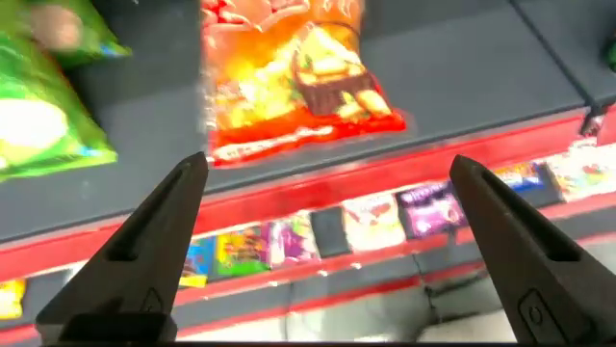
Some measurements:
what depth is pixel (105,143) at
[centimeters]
31.3 centimeters
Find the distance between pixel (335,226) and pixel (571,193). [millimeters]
481 millimeters
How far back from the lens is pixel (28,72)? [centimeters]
27.1 centimeters
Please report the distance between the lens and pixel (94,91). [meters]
0.354 meters
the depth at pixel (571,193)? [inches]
25.3 inches
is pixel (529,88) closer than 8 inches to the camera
No
